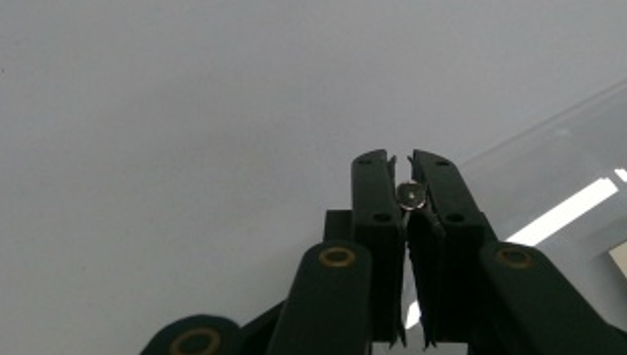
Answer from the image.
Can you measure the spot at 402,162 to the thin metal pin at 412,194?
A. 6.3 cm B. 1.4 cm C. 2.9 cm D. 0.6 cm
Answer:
A. 6.3 cm
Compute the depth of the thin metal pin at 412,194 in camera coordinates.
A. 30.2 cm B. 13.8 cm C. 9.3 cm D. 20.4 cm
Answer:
C. 9.3 cm
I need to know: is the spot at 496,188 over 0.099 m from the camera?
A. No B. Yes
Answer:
B. Yes
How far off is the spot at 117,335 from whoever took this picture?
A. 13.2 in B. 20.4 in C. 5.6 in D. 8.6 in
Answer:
C. 5.6 in
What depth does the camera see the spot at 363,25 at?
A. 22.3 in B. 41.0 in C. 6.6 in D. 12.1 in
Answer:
C. 6.6 in
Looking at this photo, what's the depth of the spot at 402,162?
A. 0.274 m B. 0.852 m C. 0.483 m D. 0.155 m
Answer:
D. 0.155 m
